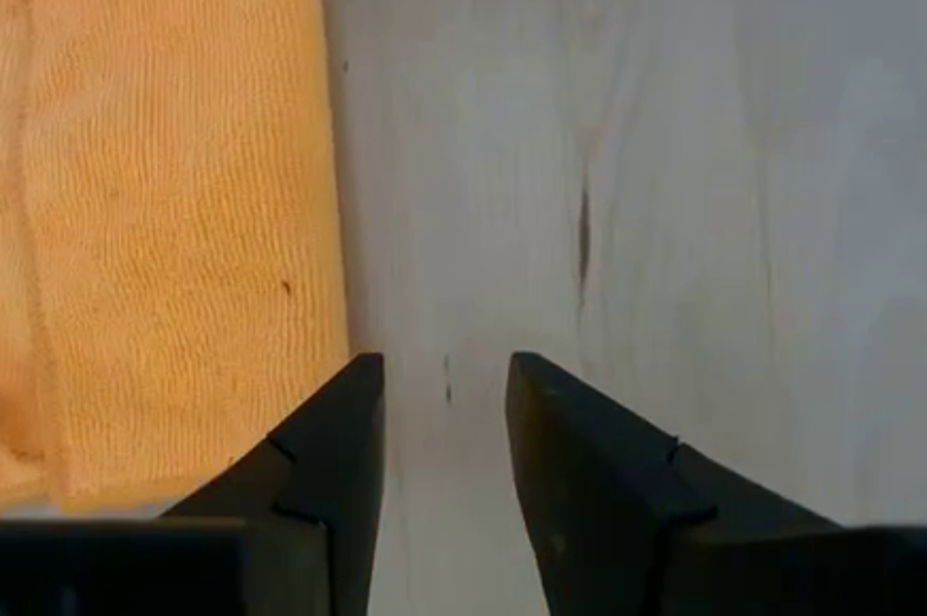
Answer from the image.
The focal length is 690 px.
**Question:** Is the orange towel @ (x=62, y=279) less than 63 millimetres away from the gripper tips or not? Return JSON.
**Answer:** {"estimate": false}

